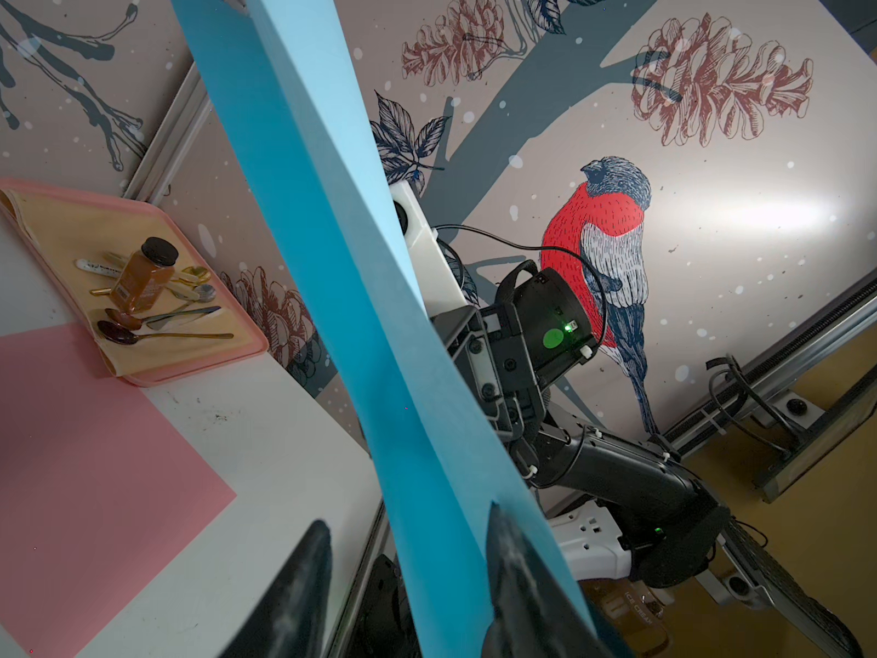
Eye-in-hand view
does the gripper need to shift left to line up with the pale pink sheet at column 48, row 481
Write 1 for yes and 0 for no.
1
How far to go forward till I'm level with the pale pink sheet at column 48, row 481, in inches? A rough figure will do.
7 inches
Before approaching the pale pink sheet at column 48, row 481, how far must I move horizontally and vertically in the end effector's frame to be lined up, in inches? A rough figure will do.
left by 13 inches, down by 8 inches
